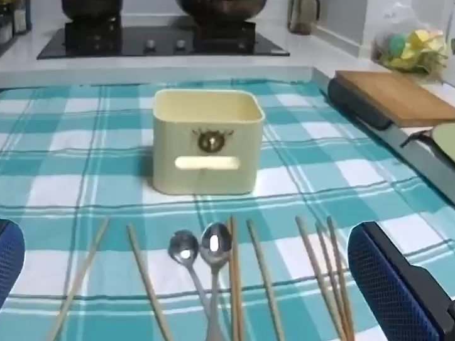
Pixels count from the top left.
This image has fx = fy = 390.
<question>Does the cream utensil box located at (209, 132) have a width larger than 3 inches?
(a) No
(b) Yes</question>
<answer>(b) Yes</answer>
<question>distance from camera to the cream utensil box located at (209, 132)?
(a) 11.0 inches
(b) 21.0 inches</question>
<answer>(b) 21.0 inches</answer>
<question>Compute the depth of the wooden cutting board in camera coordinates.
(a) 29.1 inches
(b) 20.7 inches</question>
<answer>(a) 29.1 inches</answer>
